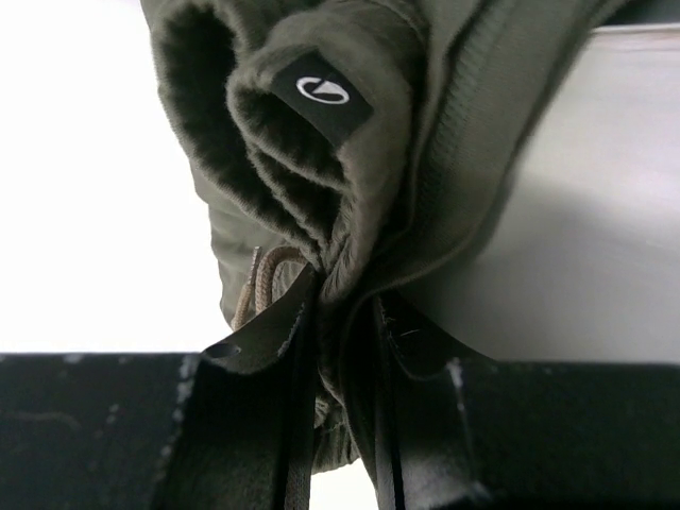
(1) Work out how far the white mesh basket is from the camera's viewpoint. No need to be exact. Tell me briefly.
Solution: There isn't a white mesh basket in this view.
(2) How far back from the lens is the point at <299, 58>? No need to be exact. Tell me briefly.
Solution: That's 10 cm.
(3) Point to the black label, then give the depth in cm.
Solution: <321, 95>, 10 cm
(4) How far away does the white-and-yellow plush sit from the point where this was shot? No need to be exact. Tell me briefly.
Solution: I can't tell, because I don't see any white-and-yellow plush.
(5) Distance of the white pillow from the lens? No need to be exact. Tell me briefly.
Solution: The camera can't see the white pillow from here.
